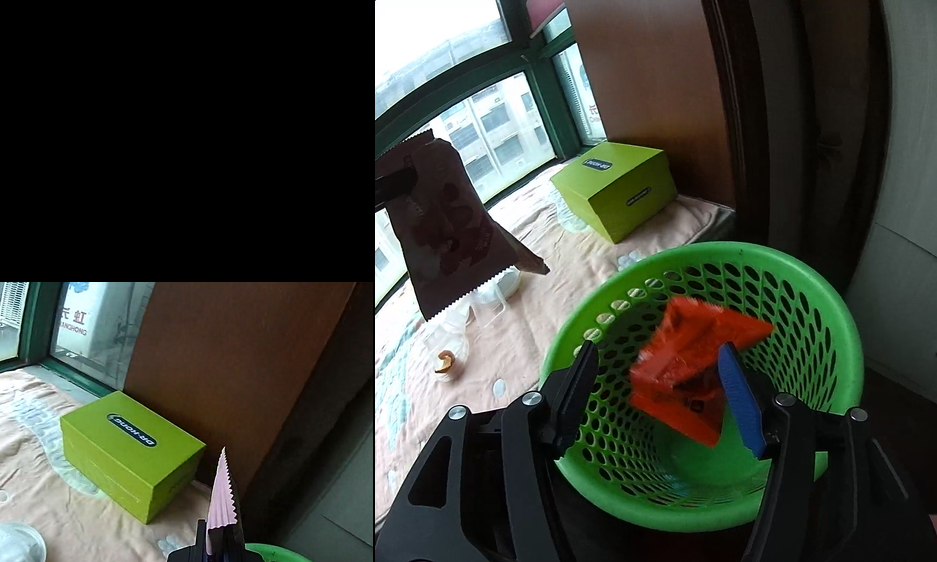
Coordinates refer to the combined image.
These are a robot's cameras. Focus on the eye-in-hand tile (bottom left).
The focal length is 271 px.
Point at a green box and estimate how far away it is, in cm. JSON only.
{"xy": [132, 451], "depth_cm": 38.1}
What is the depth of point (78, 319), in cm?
85.0
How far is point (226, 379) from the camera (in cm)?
42.0
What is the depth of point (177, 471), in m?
0.391
